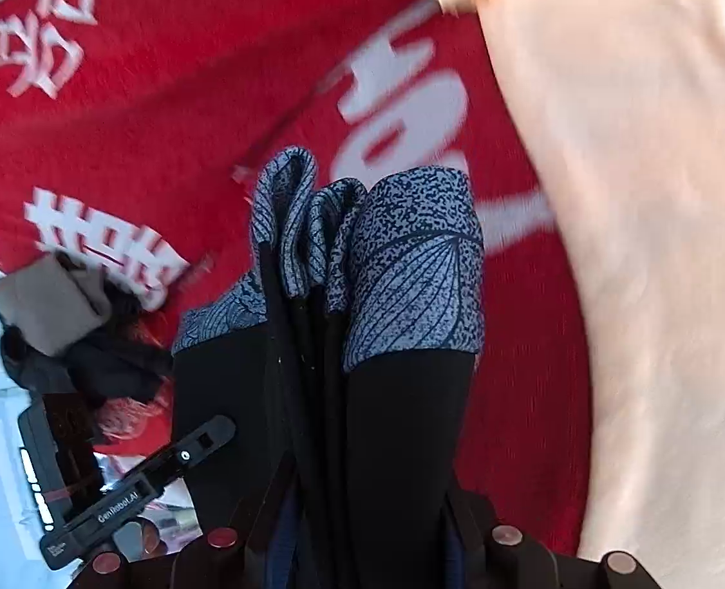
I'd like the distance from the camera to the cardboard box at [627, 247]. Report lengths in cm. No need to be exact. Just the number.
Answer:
Can't see any cardboard box
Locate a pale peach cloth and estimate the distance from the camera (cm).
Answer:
[694, 309], 10 cm
